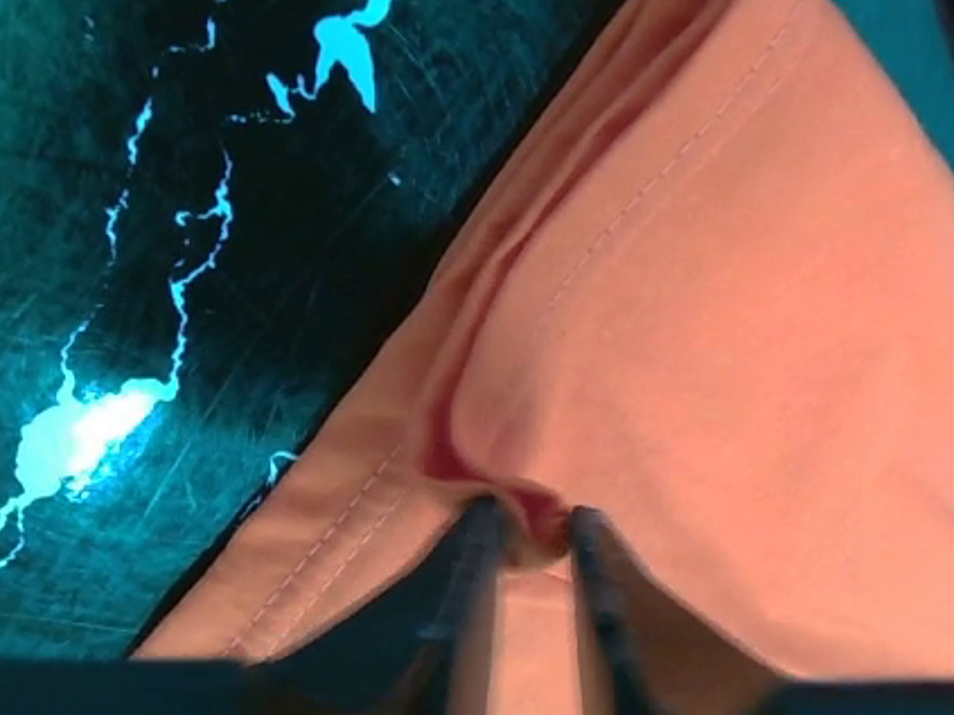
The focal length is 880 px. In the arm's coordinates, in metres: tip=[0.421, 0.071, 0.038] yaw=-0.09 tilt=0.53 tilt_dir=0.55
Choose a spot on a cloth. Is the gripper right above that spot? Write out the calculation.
Cloth: at (725, 319)
Where the gripper would land: (503, 484)
Gap right in the image ≈ 0.049 m
Gap up in the image ≈ 0.022 m
Image right, in the arm's axes = (cos(yaw), sin(yaw)) = (cos(-0.09), sin(-0.09)) = (0.996, -0.090)
Image up, in the arm's axes = (-sin(yaw), cos(yaw)) = (0.090, 0.996)
Move = gap right · image right + gap up · image up = 0.049 · (0.996, -0.090) + 0.022 · (0.090, 0.996) = (0.051, 0.018) m
Target = tip + move = (0.421, 0.071) + (0.051, 0.018) = (0.472, 0.089) m
Distance to move = √(0.051² + 0.018²) = 0.054 m
Lined up (within 0.02 m)? 0.054 ≥ 0.02, so no
